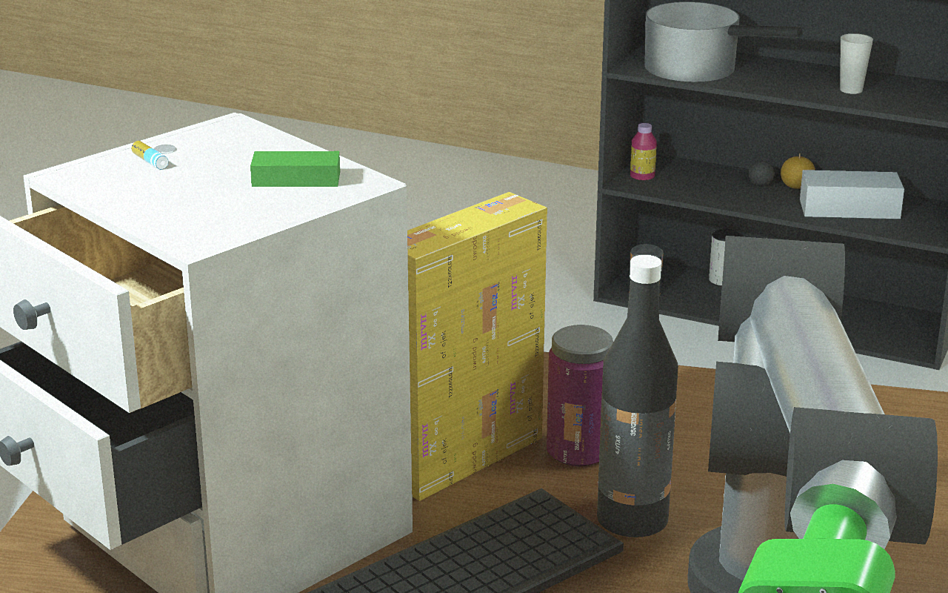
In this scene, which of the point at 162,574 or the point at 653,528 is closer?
the point at 162,574

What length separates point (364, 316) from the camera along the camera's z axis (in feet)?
5.275

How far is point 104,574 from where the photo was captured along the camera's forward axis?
169.9 centimetres

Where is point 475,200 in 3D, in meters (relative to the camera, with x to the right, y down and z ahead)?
(0.003, -0.250, 4.387)

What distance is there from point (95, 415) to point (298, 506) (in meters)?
0.240

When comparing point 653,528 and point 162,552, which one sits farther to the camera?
point 653,528

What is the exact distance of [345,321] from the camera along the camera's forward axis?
159.1 cm

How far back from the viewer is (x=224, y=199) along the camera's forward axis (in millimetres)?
1561

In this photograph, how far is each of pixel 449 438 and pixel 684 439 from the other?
0.961ft

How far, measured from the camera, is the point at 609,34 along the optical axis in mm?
3583

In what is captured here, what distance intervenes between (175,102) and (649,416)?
11.759 ft

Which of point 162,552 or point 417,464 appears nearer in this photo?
point 162,552

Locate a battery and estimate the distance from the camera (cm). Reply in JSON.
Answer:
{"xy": [149, 155], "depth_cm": 162.6}

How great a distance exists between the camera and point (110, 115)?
4944 mm

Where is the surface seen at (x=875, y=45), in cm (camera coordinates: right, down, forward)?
(85.9, -53.7, 360.3)

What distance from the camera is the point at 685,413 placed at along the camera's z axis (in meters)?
1.984

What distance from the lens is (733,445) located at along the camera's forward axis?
154.9 centimetres

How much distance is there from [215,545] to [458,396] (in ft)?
1.143
